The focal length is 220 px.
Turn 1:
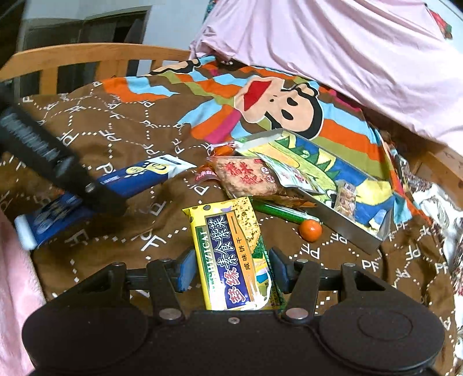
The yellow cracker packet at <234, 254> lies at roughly 13.0 centimetres from the camera.
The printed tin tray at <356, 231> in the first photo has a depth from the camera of 29.9 centimetres.
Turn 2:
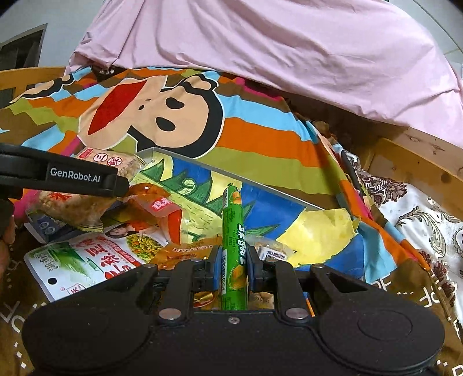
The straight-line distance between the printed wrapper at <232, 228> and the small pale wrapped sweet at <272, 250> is 7.0 centimetres.
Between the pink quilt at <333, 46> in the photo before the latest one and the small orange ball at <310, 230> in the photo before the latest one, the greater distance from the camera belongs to the pink quilt.
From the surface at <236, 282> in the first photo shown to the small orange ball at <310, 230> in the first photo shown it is 20.1 centimetres.
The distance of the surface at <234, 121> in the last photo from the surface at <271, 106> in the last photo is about 12.8 centimetres.
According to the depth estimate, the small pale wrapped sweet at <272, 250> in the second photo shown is 20.2 centimetres from the camera.
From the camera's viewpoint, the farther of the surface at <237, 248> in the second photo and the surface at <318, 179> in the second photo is the surface at <318, 179> in the second photo.
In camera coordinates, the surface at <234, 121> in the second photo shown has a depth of 45.5 centimetres.
